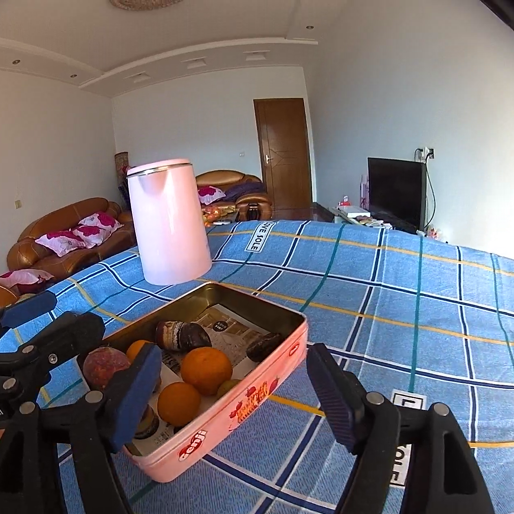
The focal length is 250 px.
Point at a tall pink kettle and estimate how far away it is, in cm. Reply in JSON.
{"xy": [169, 228], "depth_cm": 40.5}
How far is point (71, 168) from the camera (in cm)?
274.7
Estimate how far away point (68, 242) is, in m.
1.948
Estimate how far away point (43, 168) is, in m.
2.232
